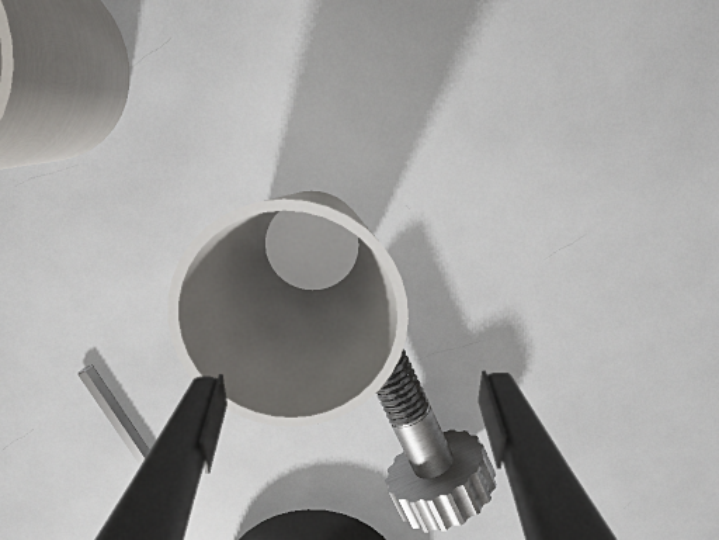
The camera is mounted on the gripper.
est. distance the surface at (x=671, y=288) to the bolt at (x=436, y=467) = 13.6 centimetres.
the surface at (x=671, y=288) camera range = 26.3 centimetres.
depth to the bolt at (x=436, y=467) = 24.8 centimetres.
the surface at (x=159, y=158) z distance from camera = 24.5 centimetres.
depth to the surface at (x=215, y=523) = 29.3 centimetres.
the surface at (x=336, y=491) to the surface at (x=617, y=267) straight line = 17.5 centimetres.
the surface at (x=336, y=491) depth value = 28.9 centimetres.
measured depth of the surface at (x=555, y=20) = 23.3 centimetres.
